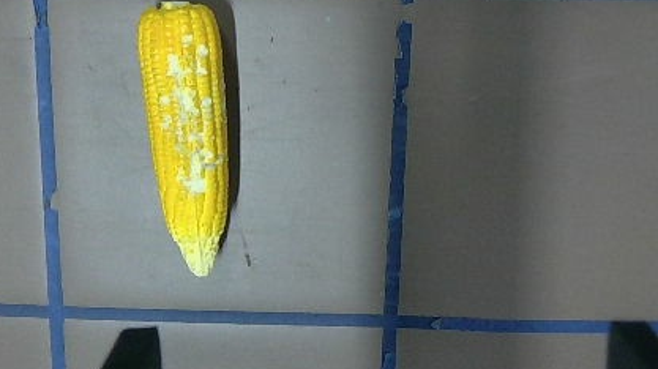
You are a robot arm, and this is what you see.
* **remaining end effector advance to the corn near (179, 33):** 283 millimeters.
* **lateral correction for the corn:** Left.
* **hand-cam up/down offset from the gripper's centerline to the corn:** Up: 53 millimeters.
